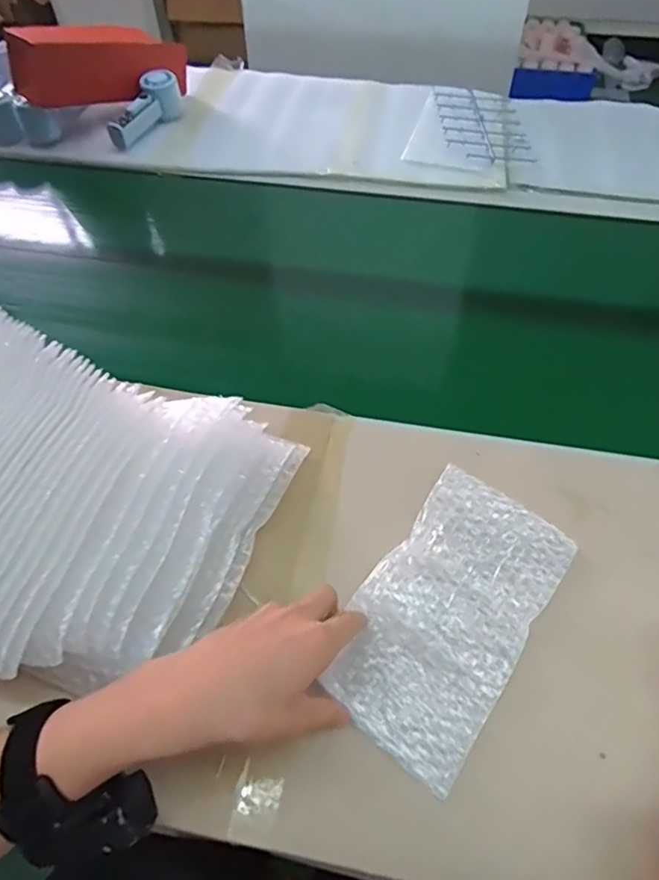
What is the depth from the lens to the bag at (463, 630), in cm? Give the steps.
Edges: (510, 498), (378, 745)
Real size parallel to the image plane ≈ 21.6 cm
Size in pixels = √((510 - 378)² + (745 - 498)²) = 280 px
Focal length ≈ 570 px
Distance = focal length · real size / size in pixels = 570 · 21.6 / 280 = 44.0 cm
